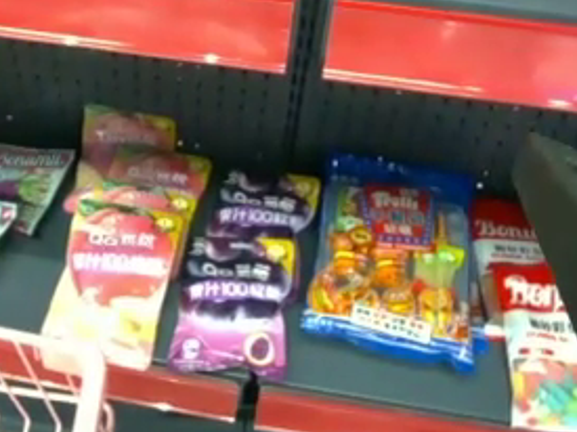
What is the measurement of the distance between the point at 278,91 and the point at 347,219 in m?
0.16

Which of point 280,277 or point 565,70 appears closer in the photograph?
point 565,70

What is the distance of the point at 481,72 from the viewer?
343 millimetres

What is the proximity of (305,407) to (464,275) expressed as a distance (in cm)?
21.2

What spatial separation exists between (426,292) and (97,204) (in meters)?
0.35

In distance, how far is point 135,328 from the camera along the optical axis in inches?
25.48

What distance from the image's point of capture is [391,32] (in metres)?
0.34

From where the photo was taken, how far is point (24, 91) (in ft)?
2.51

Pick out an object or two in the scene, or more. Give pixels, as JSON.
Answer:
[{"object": "white wire cart", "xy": [15, 424]}]

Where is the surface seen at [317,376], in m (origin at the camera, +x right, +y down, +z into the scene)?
(0.025, 0.149, 0.649)

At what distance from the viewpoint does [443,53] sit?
340mm

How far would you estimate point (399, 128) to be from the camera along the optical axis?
771 mm

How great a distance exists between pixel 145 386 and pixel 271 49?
40.4 cm

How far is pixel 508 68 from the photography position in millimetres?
341

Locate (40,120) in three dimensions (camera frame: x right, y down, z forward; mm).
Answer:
(-302, -116, 797)

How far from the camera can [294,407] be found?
0.64 meters

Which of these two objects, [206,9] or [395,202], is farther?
[395,202]

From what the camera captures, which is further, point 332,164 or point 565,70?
point 332,164
